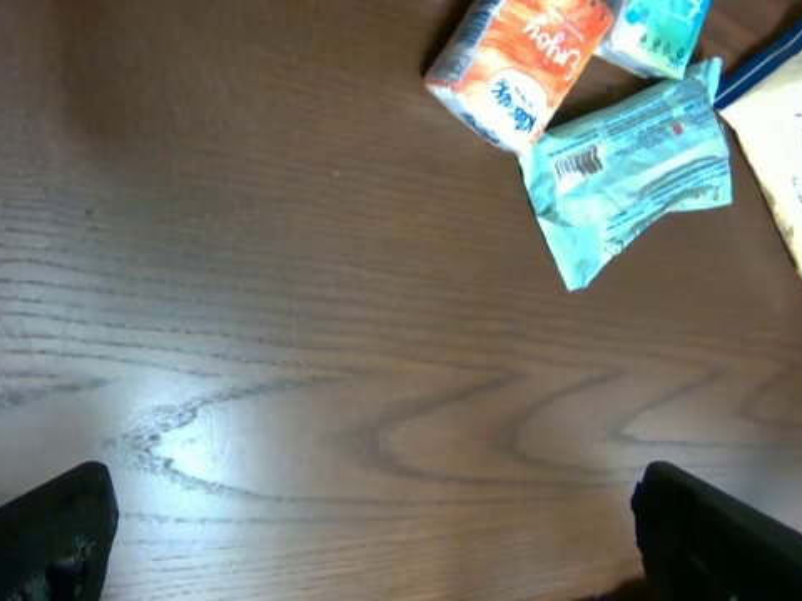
the orange packet located at x=508, y=65 offset left or right of the gripper	56 millimetres right
fingers-to-teal packet located at x=627, y=166 vertical offset, gripper frame	16 millimetres up
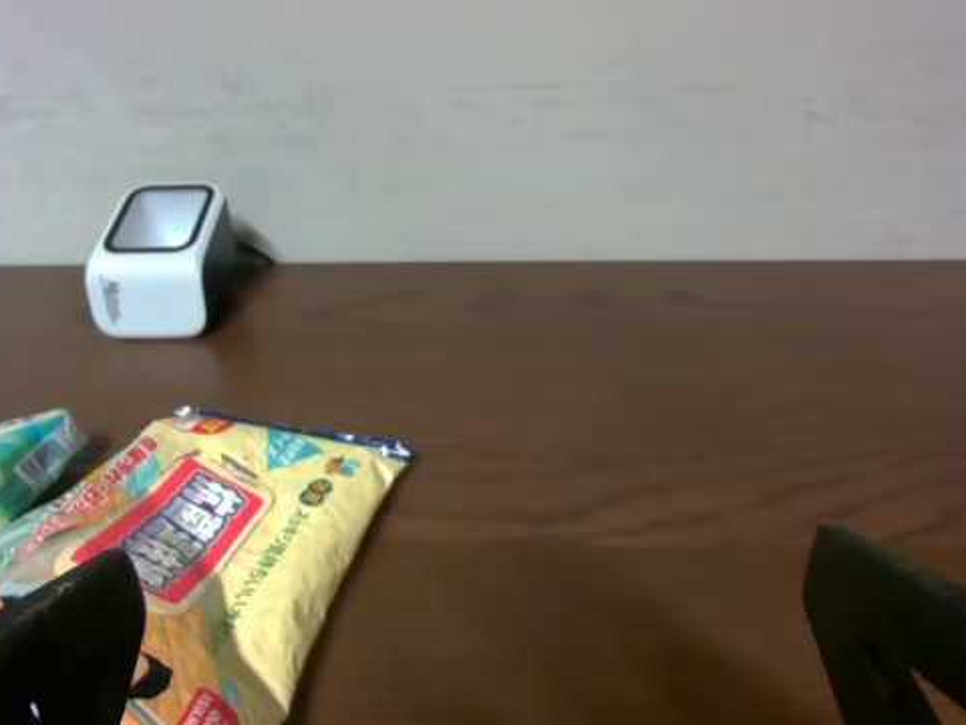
the teal packet located at x=5, y=470 offset left or right of the gripper	221 millimetres left
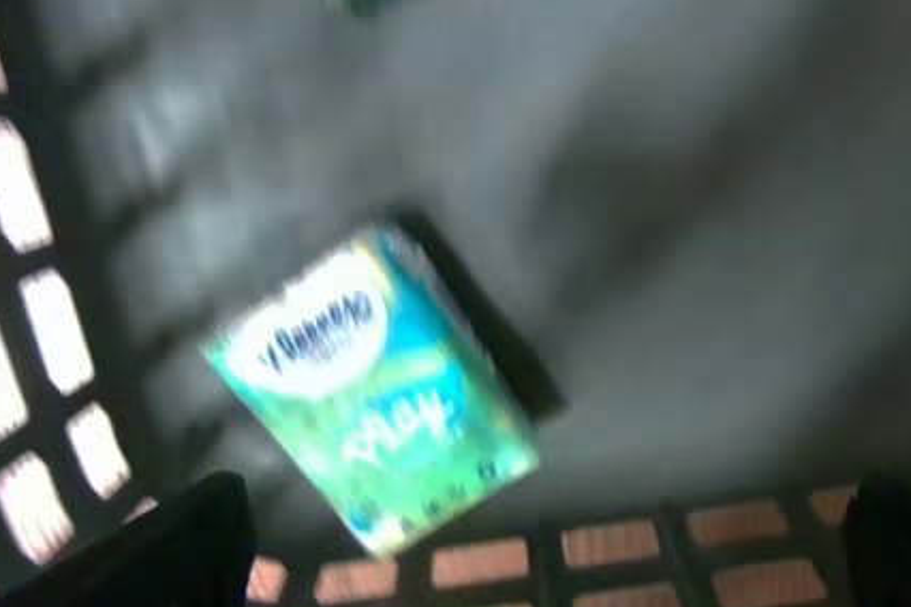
the teal packet located at x=351, y=360 offset left or right of the gripper	45 millimetres left
